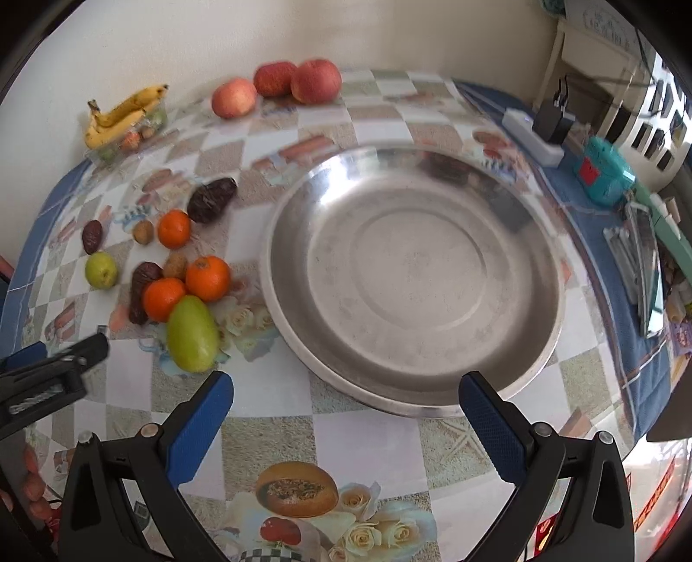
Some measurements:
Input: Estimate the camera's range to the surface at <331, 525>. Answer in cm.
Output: 12.2 cm
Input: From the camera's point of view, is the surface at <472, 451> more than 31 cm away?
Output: No
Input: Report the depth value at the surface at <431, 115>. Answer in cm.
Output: 28.7 cm
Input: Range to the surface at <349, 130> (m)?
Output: 0.271 m
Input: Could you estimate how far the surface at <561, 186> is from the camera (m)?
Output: 0.241 m
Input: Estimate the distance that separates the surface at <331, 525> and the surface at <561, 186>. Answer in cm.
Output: 43.2 cm
